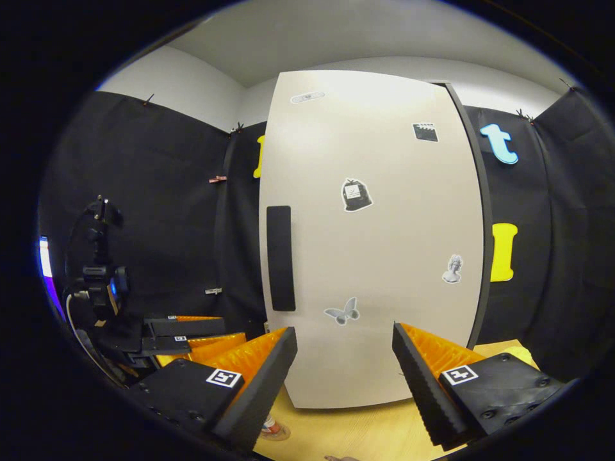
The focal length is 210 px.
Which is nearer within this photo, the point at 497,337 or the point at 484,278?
the point at 484,278

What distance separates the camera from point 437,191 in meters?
0.31

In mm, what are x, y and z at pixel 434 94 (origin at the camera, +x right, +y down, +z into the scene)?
(268, -362, 301)

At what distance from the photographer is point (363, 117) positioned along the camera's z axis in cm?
36.0

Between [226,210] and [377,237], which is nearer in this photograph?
[377,237]

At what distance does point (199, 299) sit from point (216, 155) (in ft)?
3.35

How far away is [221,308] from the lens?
3.686 ft

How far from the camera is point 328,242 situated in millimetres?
371

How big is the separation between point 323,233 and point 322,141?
0.21 metres

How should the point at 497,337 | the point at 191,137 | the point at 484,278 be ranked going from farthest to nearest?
the point at 191,137
the point at 497,337
the point at 484,278

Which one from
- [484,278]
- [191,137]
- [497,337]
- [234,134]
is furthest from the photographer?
[234,134]

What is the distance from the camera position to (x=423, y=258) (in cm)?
31.4

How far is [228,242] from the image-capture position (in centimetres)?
117.0

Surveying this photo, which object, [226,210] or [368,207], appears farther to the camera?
[226,210]

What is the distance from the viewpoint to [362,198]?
35.4cm

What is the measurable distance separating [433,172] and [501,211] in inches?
32.29

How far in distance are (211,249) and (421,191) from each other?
1.17m

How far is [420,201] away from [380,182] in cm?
8.2

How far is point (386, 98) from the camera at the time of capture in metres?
0.34

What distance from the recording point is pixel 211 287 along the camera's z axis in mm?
1103

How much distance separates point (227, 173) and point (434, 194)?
1.25 m

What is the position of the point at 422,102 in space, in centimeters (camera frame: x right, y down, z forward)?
(23.5, -32.7, 31.6)

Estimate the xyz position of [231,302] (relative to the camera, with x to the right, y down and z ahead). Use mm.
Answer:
(-486, 493, 1144)
